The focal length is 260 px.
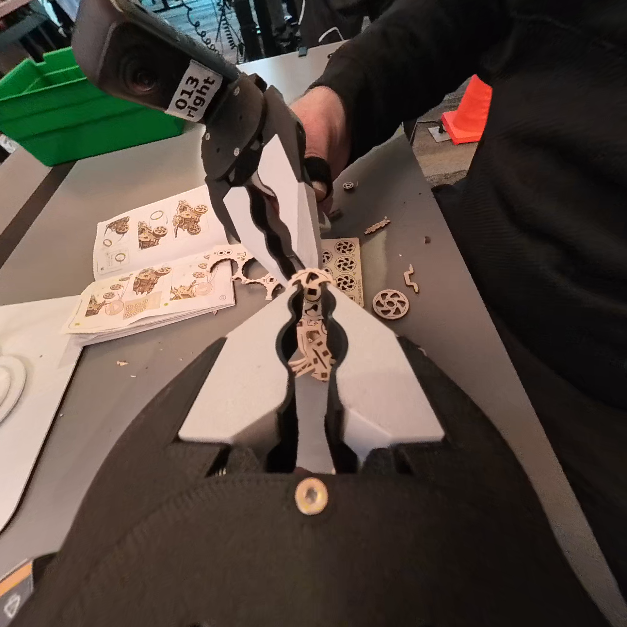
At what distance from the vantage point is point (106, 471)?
0.057 metres

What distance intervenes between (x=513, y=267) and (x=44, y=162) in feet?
2.448

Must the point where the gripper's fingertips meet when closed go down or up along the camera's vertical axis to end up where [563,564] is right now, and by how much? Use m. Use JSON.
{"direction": "down", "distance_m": 0.058}

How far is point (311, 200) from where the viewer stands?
17.0 centimetres

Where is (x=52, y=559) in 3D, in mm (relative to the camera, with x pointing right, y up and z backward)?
(-169, -160, -170)

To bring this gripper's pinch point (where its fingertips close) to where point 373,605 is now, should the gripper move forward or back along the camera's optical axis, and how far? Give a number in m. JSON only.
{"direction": "back", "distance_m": 0.114}

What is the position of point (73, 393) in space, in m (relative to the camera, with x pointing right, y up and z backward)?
(-0.223, -0.075, -0.245)

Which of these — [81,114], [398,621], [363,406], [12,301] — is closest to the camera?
[398,621]

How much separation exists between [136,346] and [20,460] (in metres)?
0.118

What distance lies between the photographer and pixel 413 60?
0.821ft

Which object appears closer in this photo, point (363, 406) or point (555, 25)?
point (363, 406)

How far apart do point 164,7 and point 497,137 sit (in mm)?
5391

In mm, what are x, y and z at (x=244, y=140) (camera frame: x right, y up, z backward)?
(-49, 121, -184)

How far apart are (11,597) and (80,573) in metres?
0.217

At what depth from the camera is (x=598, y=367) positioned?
180 mm

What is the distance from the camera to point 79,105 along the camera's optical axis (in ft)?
1.358

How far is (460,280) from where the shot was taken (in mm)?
245

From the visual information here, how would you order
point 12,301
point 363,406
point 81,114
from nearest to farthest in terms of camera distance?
point 363,406
point 12,301
point 81,114

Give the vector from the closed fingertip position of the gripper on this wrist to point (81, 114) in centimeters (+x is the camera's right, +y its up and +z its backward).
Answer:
(-37.3, 30.6, -27.2)

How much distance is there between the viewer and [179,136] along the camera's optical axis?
0.473 metres

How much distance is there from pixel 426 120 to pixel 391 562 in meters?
2.113

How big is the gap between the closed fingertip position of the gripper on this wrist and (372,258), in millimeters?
143

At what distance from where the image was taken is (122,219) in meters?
0.332

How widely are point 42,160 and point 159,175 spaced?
261mm

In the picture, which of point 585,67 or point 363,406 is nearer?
point 363,406

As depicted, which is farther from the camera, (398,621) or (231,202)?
(231,202)

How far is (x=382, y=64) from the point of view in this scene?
24.5 cm
